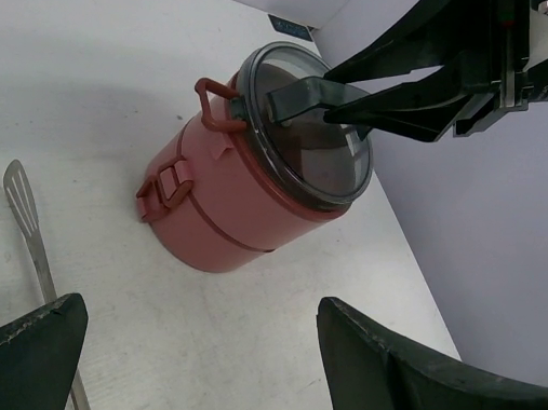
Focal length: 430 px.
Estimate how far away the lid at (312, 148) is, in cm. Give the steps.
True span ≈ 13.2 cm
Opposite edges: (258, 51), (343, 203)
Span in the image = √((343 - 258)² + (203 - 51)²) = 174 px
Distance = focal length · true span / span in the image = 430 · 13.2 / 174 = 32.6 cm
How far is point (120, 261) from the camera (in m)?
0.368
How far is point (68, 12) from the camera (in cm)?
43.1
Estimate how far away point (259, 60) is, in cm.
31.5
